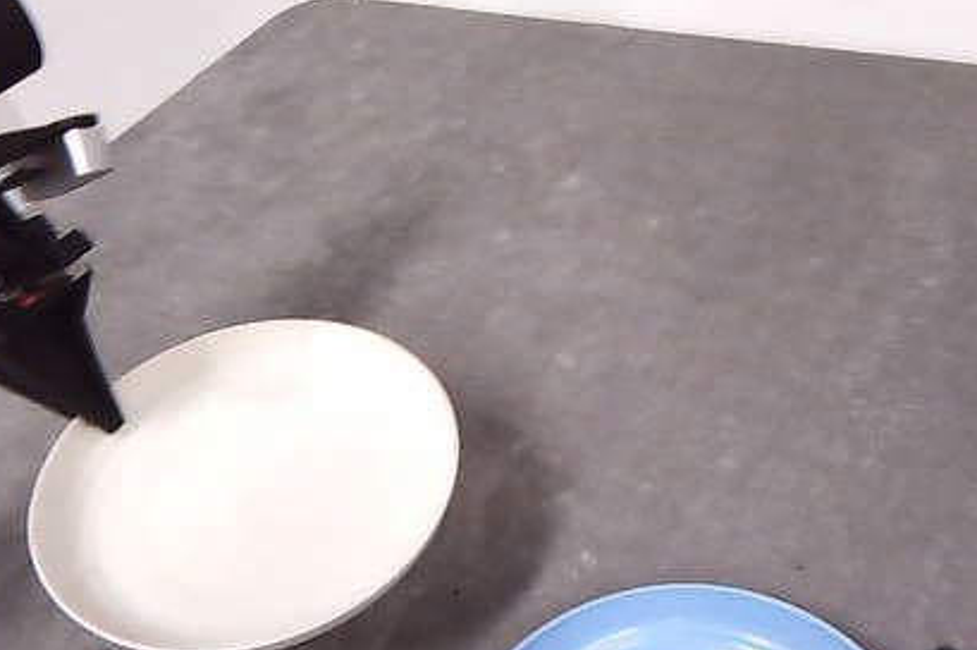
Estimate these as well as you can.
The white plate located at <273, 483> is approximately 18.7 cm in width.
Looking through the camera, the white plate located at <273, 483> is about 50.1 cm away.
